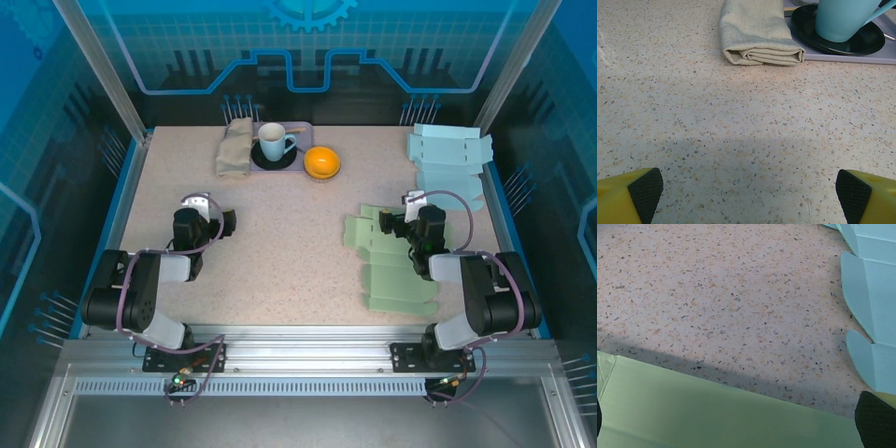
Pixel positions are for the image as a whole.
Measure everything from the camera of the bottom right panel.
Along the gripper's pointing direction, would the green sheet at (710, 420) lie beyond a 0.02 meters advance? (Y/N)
Y
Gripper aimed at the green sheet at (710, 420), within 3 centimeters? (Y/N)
N
